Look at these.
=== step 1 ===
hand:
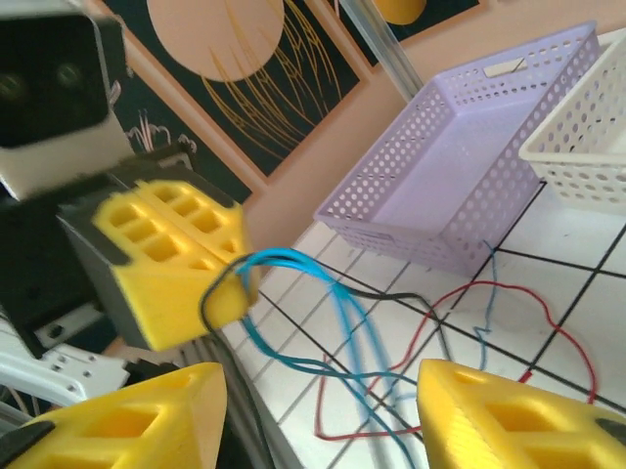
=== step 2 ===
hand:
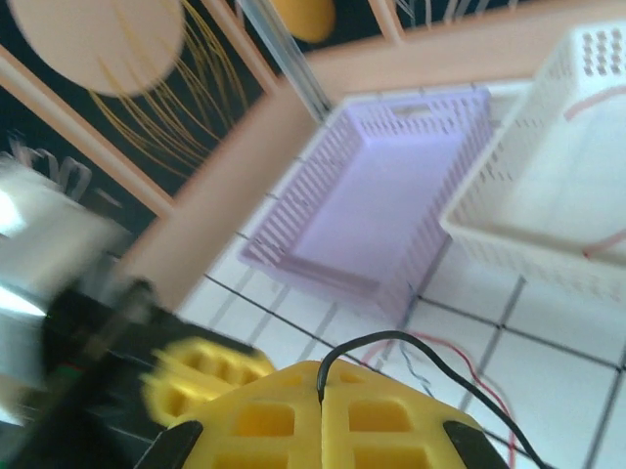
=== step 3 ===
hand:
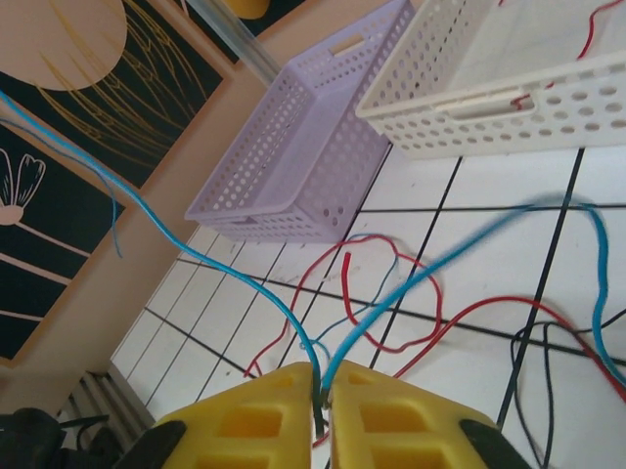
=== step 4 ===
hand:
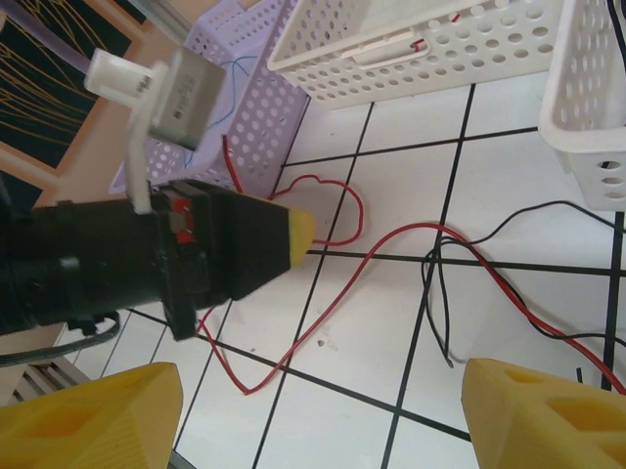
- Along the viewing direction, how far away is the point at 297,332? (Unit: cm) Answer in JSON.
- {"result_cm": 31.3}
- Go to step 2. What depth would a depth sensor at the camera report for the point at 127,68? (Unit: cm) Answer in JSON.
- {"result_cm": 64.2}
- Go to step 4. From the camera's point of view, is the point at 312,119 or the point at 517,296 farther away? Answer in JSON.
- {"result": "point at 312,119"}
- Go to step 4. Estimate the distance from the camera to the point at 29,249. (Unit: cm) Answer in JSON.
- {"result_cm": 15.7}
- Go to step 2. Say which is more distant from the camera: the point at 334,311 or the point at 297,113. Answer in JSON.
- {"result": "point at 297,113"}
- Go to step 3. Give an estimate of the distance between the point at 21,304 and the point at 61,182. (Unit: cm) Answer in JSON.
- {"result_cm": 21.3}
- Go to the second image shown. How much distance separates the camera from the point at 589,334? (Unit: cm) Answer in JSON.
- {"result_cm": 34.6}
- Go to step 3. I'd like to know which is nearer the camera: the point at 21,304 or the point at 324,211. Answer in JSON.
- {"result": "point at 324,211"}
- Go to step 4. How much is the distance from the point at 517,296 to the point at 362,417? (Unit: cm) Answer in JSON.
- {"result_cm": 12.0}
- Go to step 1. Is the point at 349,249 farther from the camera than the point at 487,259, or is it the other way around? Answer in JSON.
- {"result": "point at 349,249"}
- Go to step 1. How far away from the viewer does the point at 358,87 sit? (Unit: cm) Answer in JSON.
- {"result_cm": 85.4}
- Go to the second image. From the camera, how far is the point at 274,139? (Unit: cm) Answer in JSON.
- {"result_cm": 86.8}
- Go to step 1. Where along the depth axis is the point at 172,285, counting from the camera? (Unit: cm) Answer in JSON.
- {"result_cm": 11.7}
